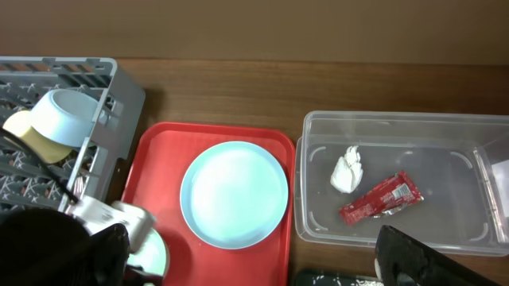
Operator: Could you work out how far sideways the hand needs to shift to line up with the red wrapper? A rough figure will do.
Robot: right 21 cm
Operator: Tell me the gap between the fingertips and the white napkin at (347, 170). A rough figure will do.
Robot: 36 cm
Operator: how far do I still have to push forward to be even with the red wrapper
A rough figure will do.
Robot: 27 cm
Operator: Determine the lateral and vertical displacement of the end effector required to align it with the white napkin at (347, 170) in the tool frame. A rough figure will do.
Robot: right 15 cm and down 14 cm
